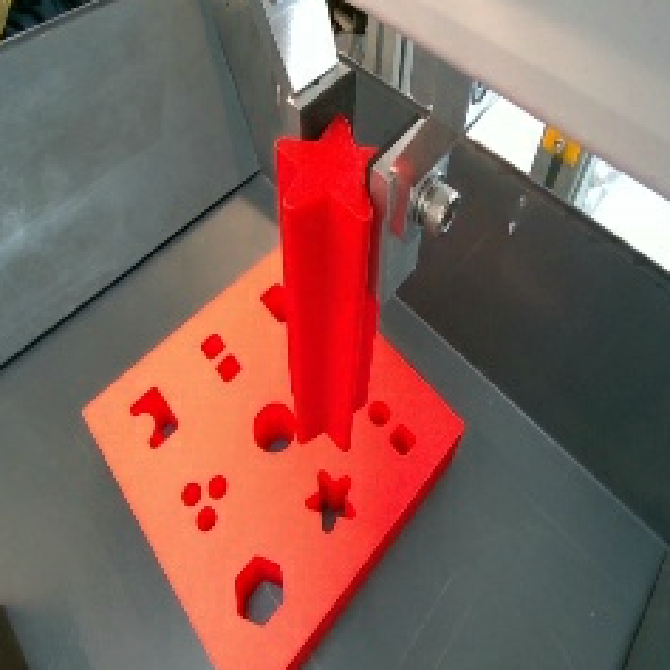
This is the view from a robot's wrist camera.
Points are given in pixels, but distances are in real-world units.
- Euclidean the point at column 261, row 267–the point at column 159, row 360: 119 mm.
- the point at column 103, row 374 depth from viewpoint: 438 mm.
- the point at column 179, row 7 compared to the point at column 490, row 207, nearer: The point at column 490, row 207.
